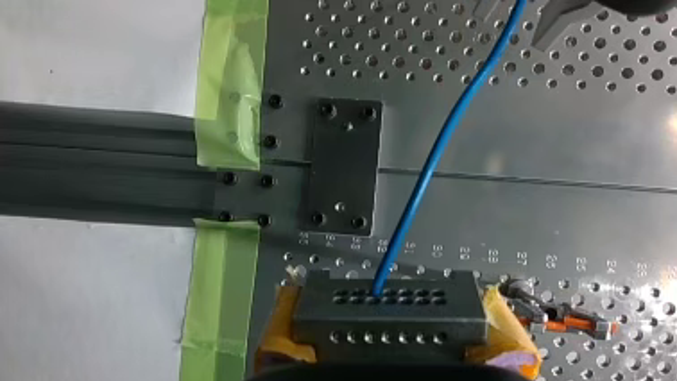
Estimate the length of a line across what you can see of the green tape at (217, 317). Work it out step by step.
Physical size ≈ 5.0 cm
Edges: (184, 322), (248, 329)
Size in the image = √((248 − 184)² + (329 − 322)²) = 64 px
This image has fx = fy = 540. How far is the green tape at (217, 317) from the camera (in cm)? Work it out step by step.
Distance = focal length × physical size ÷ size in the image = 540 × 5.0 ÷ 64 = 42.2 cm
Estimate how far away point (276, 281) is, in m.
0.404
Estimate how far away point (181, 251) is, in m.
0.414
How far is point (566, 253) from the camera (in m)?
0.379
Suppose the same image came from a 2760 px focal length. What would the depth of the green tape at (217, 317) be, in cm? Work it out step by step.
Distance = focal length × physical size ÷ size in the image = 2760 × 5.0 ÷ 64 = 215.6 cm
